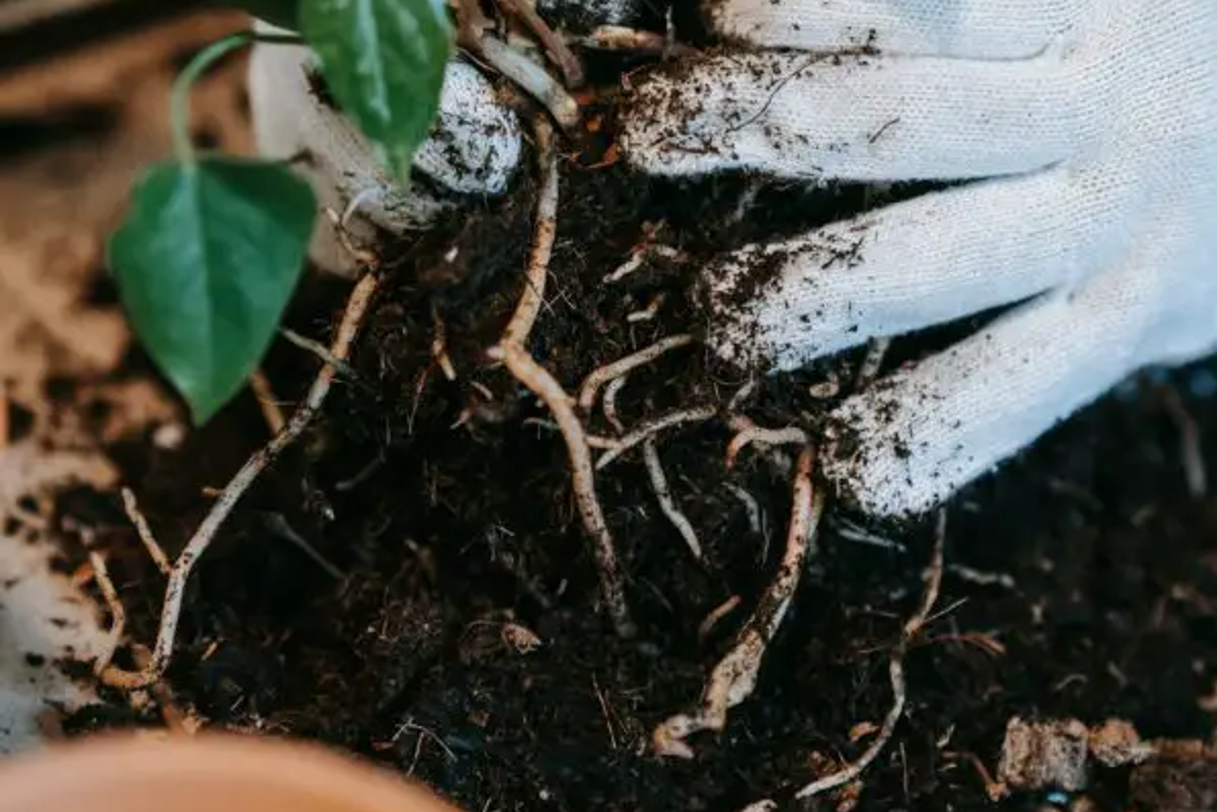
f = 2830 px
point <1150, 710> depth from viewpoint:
684 mm
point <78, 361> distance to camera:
743 mm
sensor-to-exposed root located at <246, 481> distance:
645 mm
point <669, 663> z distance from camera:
647 mm
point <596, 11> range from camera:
648 mm
